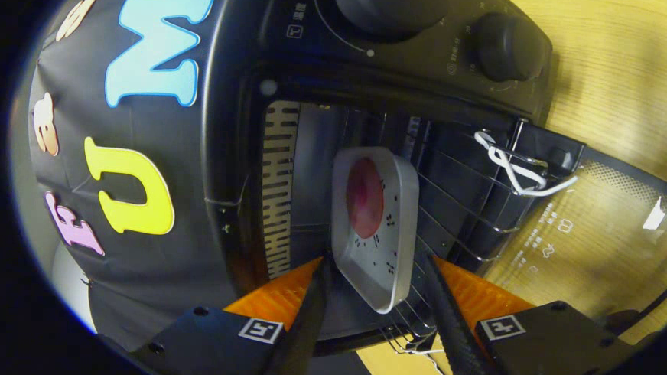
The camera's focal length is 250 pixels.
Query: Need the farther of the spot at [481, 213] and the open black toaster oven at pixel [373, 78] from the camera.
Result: The spot at [481, 213]
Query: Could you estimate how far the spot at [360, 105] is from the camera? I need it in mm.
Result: 82 millimetres
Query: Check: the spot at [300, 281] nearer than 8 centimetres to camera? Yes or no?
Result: No
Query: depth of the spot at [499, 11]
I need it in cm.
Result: 6.4 centimetres
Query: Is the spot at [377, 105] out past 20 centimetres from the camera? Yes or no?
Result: No
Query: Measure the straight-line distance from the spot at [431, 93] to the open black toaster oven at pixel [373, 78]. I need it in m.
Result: 0.026 metres
